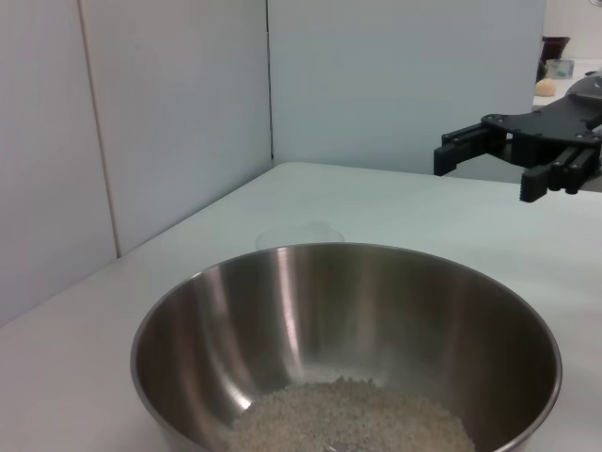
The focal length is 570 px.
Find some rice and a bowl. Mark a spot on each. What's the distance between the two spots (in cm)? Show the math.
Rice: at (353, 419), depth: about 36.3 cm
Bowl: at (282, 292), depth: about 40.1 cm
Offset in the image plane: about 8.8 cm
Depth offset = 40.1 - 36.3 = 3.8 cm
Total distance = sqrt(offset in the image plane^2 + depth offset^2) = sqrt(8.8^2 + 3.8^2) = 9.6 cm
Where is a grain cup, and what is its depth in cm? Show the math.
Location: (299, 233)
Edge pixels: (257, 238), (337, 230)
Apparent span = sqrt((337 - 257)^2 + (238 - 230)^2) = 80 px
Physical span: about 9.3 cm
Distance = focal length * physical span / apparent span = 570 * 9.3 / 80 = 66.3 cm
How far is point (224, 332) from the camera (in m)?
0.37
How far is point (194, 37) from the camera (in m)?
0.67
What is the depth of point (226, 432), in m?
0.35
